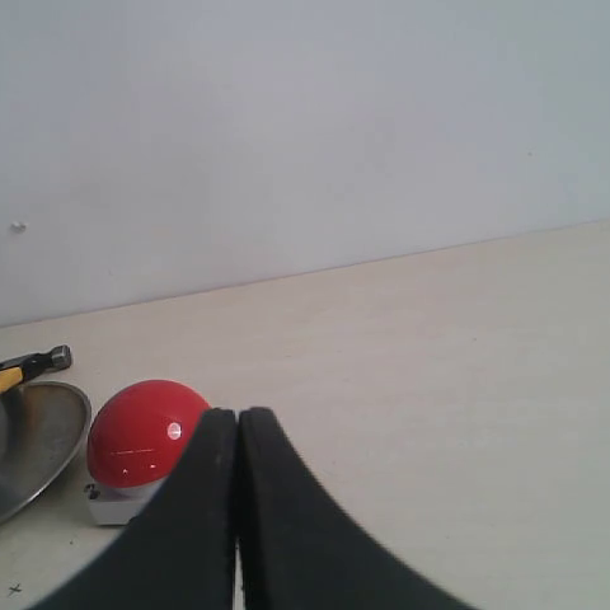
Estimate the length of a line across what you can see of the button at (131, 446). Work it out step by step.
True size ~ 10.0 cm
Edges: (92, 514), (170, 381)
Size in pixels = sqrt((170 - 92)**2 + (514 - 381)**2) = 154 px
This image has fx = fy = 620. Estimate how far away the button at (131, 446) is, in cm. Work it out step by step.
Distance = focal length * true size / size in pixels = 620 * 10.0 / 154 = 40.3 cm
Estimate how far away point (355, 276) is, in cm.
64.0
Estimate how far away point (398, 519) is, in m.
0.362
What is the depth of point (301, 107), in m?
0.593
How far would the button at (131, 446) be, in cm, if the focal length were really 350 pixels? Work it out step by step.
Distance = focal length * true size / size in pixels = 350 * 10.0 / 154 = 22.7 cm
